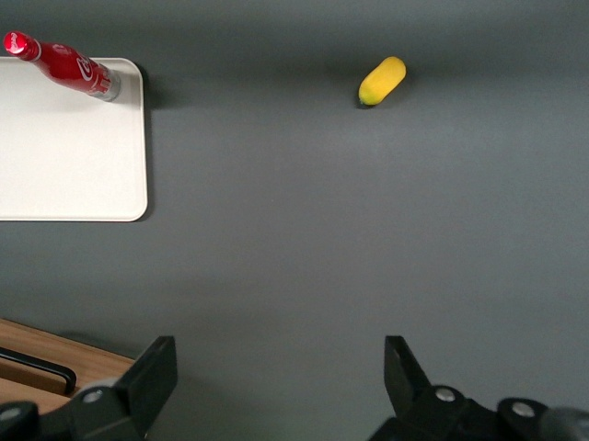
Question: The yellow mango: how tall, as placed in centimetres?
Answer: 4.9

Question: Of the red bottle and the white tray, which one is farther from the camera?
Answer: white tray

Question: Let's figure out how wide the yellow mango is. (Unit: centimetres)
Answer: 4.2

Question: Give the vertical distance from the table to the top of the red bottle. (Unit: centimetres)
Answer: 18.7

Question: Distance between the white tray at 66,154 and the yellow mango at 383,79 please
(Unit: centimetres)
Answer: 53.3

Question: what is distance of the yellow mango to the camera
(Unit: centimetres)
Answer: 53.5

